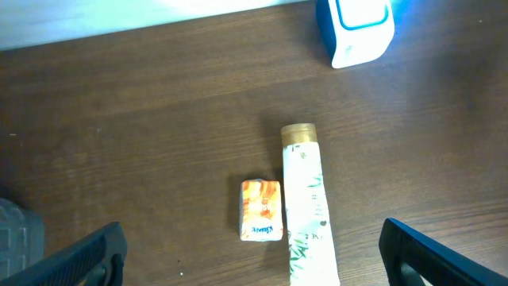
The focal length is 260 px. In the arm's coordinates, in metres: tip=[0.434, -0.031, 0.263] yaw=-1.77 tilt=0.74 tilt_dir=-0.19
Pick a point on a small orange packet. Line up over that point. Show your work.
Small orange packet: pixel (262, 227)
Spot straight below the gripper: (254, 224)
Offset right in the picture ≈ 0.011 m
Offset up in the picture ≈ -0.004 m
Picture right, in the arm's axes = (cos(yaw), sin(yaw)) = (cos(-1.77), sin(-1.77)) = (-0.198, -0.980)
Picture up, in the arm's axes = (-sin(yaw), cos(yaw)) = (0.980, -0.198)
Move = offset right × picture right + offset up × picture up = 0.011 × (-0.198, -0.980) + (-0.004) × (0.980, -0.198) = (-0.006, -0.010) m
Target = tip + move = (0.434, -0.031) + (-0.006, -0.010) = (0.428, -0.041) m
Length of the move = √((-0.006)² + (-0.010)²) = 0.012 m
Lined up before moving (within 0.02 m)? 0.012 < 0.02, so yes
